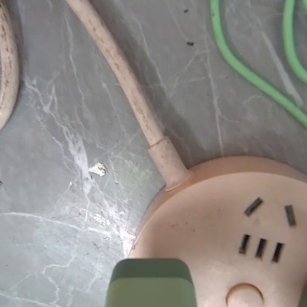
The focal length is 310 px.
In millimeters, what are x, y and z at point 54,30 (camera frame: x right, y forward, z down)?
(-44, 145, -50)

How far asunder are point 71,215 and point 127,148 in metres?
0.044

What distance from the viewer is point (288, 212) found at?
0.370ft

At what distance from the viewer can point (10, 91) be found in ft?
0.472

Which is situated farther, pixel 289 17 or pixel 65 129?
pixel 65 129

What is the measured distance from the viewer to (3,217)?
163 mm

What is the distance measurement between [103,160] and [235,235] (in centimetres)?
7.0

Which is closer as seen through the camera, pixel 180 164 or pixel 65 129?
pixel 180 164

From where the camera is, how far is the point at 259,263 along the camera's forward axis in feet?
0.383

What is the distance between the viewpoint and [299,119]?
0.436 ft

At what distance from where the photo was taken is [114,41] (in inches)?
5.24

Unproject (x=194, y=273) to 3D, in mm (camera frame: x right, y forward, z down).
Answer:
(16, 121, 45)

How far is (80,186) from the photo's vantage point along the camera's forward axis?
6.06 inches

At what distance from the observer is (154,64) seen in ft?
0.462

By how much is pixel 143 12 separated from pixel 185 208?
0.260 feet

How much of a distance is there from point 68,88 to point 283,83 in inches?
3.73
